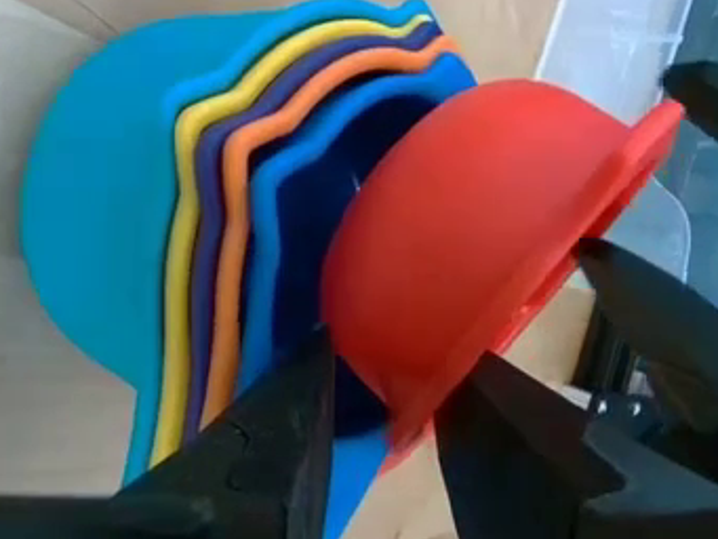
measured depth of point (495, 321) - 89 millimeters
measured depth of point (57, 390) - 148 millimeters
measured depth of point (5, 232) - 129 millimeters
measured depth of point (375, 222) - 100 millimeters
